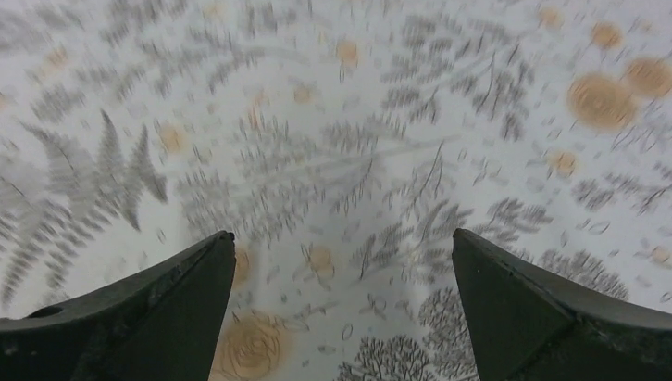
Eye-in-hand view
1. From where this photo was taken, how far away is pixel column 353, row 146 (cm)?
22.5
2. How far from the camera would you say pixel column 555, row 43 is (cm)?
25.5
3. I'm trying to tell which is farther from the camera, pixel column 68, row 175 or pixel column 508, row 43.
pixel column 508, row 43
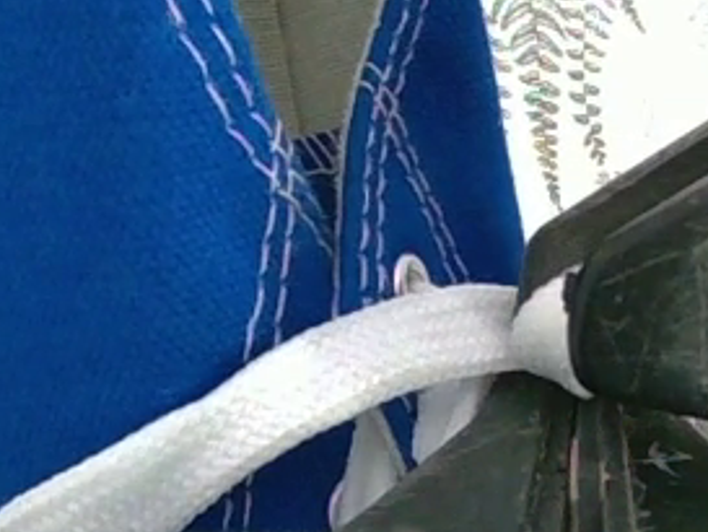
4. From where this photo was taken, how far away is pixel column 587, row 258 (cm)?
10.4
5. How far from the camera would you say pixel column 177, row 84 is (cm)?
10.5
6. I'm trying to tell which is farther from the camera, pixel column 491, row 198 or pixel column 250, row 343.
pixel column 491, row 198
